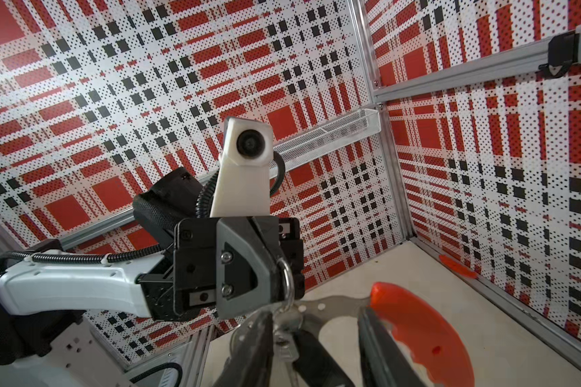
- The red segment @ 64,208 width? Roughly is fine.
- 7 centimeters.
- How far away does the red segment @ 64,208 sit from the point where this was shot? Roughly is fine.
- 58 centimeters.
